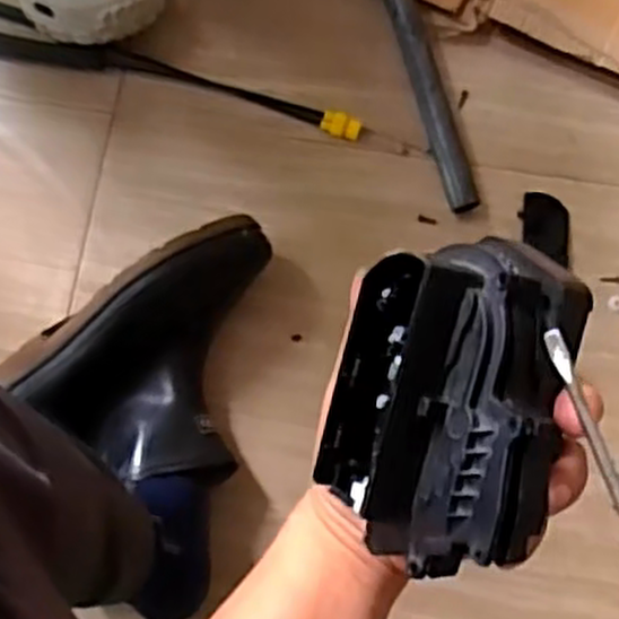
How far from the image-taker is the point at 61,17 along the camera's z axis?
0.787 metres

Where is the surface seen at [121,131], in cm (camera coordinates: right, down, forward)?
(-16.6, -15.8, 81.0)

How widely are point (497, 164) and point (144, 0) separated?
33.7 centimetres

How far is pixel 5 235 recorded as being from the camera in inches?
31.09

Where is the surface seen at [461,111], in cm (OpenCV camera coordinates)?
(13.4, -17.4, 78.9)

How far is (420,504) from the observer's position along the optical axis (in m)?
0.334

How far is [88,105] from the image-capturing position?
81.2cm

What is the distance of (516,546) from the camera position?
313 mm

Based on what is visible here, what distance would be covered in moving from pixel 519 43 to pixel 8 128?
1.490 feet

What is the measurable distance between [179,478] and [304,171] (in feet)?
0.953

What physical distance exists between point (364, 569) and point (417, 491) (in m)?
0.066

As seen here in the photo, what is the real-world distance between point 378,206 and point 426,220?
43 millimetres

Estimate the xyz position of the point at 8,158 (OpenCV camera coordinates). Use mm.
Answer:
(-262, -131, 799)

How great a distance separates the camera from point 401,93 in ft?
2.552

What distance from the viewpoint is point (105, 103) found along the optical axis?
0.813m

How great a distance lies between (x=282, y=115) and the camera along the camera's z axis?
80.3 cm

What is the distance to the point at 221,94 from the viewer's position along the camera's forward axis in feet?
2.663

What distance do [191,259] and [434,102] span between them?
9.85 inches
